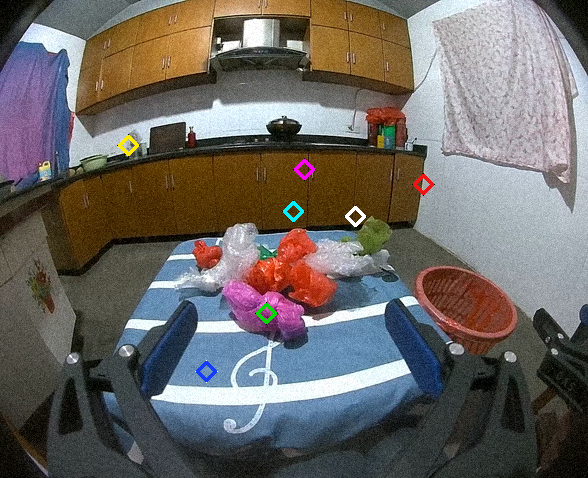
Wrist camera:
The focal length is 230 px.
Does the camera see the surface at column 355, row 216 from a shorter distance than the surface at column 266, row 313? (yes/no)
no

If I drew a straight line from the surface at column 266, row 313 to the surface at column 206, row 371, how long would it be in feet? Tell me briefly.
Roughly 0.4 feet in a straight line.

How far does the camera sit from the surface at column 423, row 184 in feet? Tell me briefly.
Approximately 6.2 feet.

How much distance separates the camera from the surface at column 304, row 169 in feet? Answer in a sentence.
I'd say 5.7 feet.

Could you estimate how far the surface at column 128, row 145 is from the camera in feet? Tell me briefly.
Estimated at 5.4 feet.

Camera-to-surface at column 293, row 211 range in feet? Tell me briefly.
Approximately 6.1 feet.

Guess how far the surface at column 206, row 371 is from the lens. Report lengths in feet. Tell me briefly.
0.8 feet.

